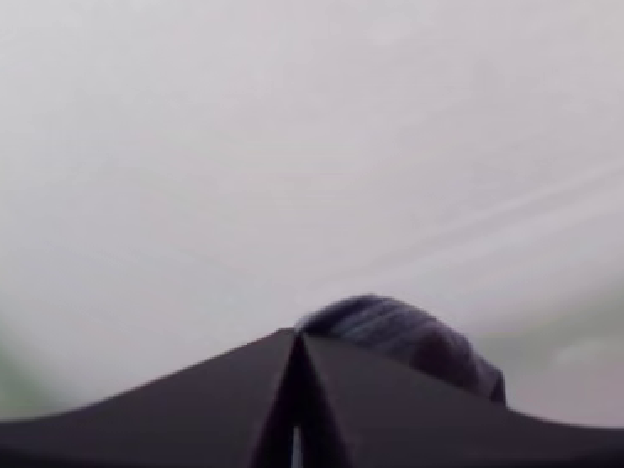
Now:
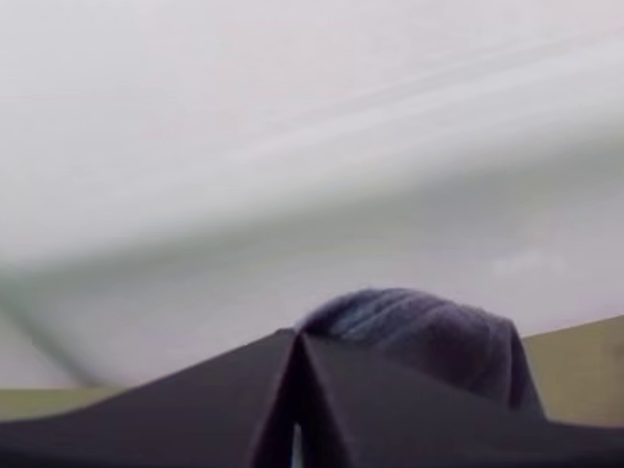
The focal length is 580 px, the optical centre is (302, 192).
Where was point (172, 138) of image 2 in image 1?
[252, 295]
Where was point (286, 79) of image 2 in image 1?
[361, 241]
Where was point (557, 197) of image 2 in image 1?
[616, 325]
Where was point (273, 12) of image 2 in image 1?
[347, 181]
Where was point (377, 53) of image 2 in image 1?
[446, 213]
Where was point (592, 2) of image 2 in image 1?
out of view
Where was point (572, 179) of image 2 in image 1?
out of view
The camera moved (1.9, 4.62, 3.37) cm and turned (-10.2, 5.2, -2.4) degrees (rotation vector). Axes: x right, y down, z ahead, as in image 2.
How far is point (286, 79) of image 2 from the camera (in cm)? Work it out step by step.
In image 1: (361, 241)
Lens distortion: small
Corrected for the turn = (361, 241) rotated by (10.2, -5.2, 2.4) degrees = (308, 139)
Disparity in y = 139 - 79 = 60 px
Pixels from centre = 139 - 192 = -53 px
Depth = (focal length * move down - pixels from centre * move ahead) / disparity = (580 * 4.62 - (-53) * 3.37) / 60 = (2679.6 - (-178.61)) / 60 = 2858.21 / 60 = 47.6 cm
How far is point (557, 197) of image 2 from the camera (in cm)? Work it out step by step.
In image 1: (616, 325)
Lens distortion: too large to triangulate
Depth: about 52.0 cm
